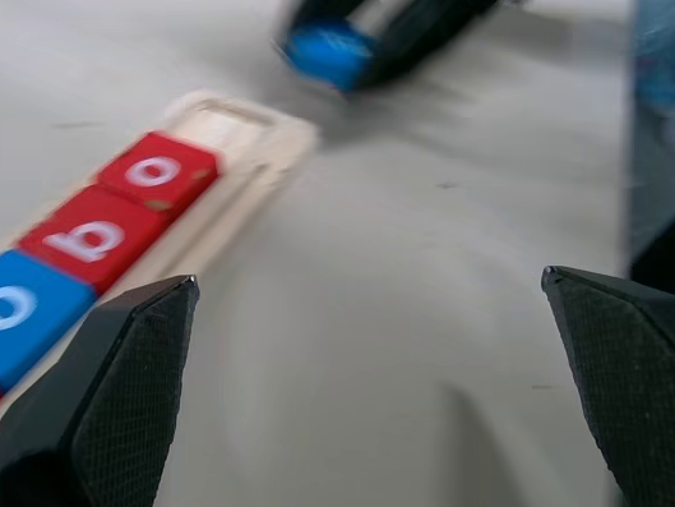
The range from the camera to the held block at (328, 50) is 0.191 m.
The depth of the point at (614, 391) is 0.078 m.
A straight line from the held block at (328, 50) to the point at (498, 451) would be 0.149 m long.
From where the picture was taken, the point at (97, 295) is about 0.136 m away.
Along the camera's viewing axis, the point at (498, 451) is 0.118 m out.
